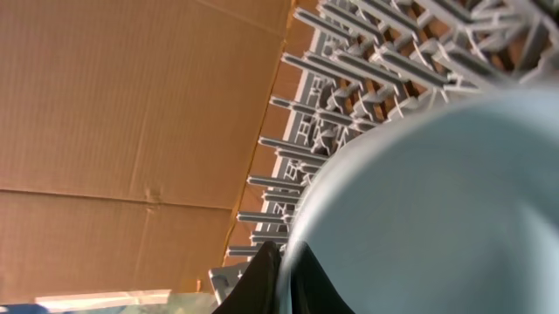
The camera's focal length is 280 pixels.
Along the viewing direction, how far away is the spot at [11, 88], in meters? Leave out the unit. 0.411
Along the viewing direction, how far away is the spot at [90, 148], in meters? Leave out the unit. 0.474
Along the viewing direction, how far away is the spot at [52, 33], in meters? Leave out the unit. 0.414
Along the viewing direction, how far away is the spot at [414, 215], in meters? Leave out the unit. 0.125
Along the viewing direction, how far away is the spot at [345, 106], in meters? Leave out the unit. 0.359
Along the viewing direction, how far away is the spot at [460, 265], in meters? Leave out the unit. 0.131
